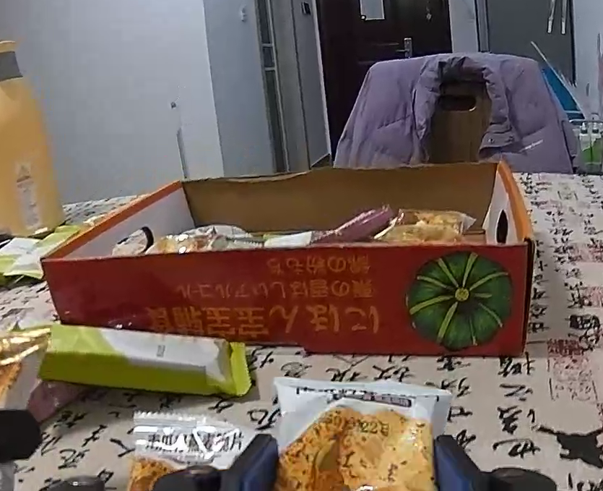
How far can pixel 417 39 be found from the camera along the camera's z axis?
4491 millimetres

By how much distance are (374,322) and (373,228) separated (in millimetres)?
105

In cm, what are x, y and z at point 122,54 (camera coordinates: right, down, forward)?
(-105.4, -113.4, 289.8)

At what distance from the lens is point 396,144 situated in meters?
1.273

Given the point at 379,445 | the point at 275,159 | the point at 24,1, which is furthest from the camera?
the point at 275,159

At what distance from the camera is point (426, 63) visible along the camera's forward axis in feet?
4.138

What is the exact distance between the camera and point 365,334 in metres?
0.306

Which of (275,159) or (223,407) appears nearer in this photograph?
(223,407)

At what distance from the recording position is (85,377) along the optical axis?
27.3cm

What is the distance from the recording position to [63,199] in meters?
3.305

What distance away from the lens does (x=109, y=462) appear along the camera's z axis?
24.5 cm

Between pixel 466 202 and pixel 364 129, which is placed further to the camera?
pixel 364 129

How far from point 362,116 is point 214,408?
113.5cm

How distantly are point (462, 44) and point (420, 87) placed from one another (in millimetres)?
3631

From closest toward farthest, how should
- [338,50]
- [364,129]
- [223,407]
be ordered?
1. [223,407]
2. [364,129]
3. [338,50]

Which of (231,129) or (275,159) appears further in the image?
(275,159)

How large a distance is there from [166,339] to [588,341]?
0.255m

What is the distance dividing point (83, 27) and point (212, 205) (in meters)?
2.954

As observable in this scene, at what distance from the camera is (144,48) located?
9.367ft

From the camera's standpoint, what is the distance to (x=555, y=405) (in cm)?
23.9

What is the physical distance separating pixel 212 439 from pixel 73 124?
3.330m

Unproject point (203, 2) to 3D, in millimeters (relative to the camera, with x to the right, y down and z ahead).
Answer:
(-554, -1337, 2707)

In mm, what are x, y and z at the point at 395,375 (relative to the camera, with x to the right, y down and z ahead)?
(52, 72, 288)
